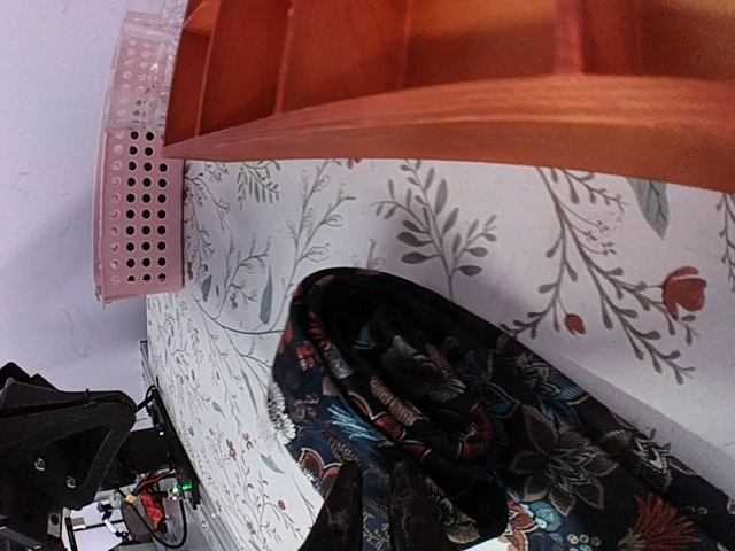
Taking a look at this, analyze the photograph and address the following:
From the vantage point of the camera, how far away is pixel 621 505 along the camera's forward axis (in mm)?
70

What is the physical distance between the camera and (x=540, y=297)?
0.10m

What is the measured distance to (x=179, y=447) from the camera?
439mm

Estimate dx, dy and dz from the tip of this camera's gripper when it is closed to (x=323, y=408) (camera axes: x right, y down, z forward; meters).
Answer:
(-0.013, -0.017, 0.003)

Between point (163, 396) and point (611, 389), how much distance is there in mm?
573

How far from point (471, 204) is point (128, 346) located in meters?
0.69

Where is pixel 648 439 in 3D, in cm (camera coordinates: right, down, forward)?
(7.0, 4.2, 7.5)

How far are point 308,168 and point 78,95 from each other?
1.628ft

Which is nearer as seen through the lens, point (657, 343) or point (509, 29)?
point (657, 343)

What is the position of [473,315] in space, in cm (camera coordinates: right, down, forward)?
(3.1, 1.3, 11.5)

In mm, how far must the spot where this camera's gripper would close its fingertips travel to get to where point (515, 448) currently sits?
39

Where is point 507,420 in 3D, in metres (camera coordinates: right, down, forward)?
(0.037, 0.040, 0.096)

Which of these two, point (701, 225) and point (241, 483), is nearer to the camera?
point (701, 225)

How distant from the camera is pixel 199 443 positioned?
14.49 inches

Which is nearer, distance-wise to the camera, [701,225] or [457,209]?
[701,225]

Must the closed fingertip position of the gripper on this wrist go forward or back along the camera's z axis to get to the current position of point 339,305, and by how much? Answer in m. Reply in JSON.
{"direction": "forward", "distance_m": 0.022}

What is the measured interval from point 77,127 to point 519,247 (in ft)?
1.98

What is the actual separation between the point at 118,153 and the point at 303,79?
0.937 ft

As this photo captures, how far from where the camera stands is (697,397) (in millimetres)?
67

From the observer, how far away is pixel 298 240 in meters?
0.19

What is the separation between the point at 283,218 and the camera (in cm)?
20.0

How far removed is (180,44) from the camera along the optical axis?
0.21 metres

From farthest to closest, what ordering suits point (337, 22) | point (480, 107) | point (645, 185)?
point (337, 22)
point (645, 185)
point (480, 107)

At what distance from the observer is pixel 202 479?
0.39 m

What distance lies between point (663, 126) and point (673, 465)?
77 mm

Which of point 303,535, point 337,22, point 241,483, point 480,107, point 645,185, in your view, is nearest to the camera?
point 480,107

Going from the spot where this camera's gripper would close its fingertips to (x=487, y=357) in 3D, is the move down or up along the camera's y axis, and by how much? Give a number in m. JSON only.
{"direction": "up", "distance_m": 0.029}
